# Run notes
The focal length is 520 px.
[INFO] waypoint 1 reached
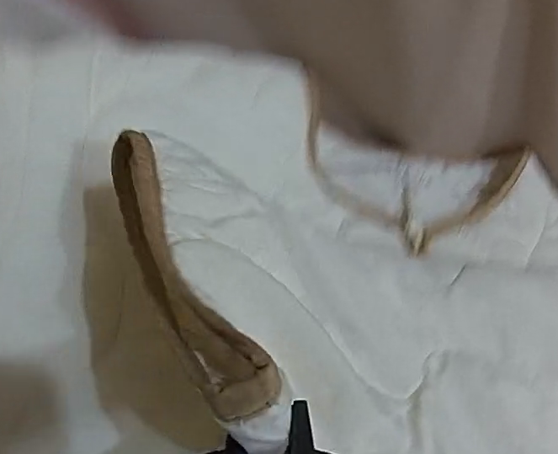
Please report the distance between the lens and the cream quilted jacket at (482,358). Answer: 26.3 cm
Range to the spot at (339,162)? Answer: 33.4 cm
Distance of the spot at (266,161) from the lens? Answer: 28.1 cm
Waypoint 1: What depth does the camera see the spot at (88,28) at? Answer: 26.4 cm
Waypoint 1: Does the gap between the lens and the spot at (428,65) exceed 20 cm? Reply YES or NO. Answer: YES
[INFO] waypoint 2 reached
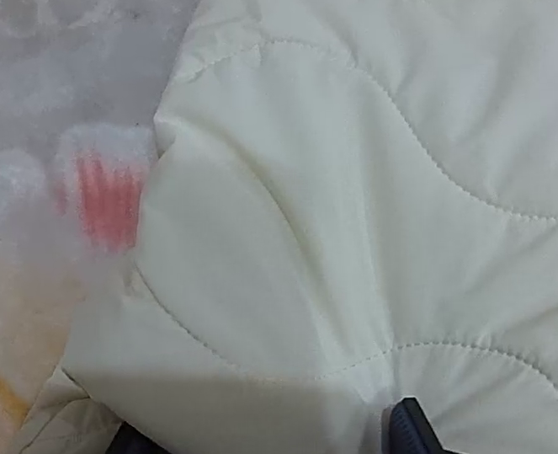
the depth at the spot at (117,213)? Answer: 17.3 cm
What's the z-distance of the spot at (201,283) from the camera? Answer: 11.2 cm
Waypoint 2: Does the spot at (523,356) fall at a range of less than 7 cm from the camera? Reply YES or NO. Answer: NO
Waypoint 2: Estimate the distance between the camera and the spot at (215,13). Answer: 16.5 cm
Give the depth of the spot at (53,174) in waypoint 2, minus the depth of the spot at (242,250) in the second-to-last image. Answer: -5.5 cm
